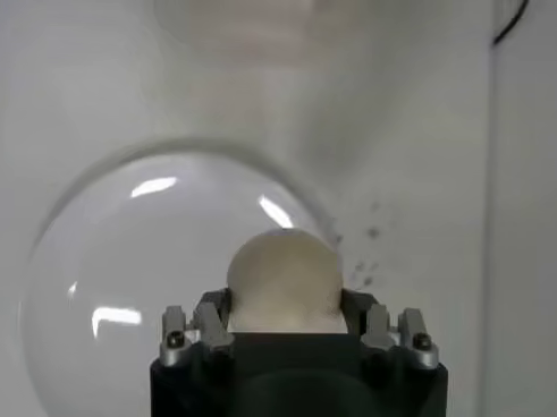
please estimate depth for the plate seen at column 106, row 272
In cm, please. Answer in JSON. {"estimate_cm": 34.7}
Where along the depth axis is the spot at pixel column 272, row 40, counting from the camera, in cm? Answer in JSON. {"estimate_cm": 39.2}
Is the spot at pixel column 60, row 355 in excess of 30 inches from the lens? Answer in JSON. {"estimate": false}
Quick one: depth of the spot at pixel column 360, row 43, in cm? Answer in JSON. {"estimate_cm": 40.9}
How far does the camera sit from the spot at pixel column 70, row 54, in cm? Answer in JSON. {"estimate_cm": 35.5}
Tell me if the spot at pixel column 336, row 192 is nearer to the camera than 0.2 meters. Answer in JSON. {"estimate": false}
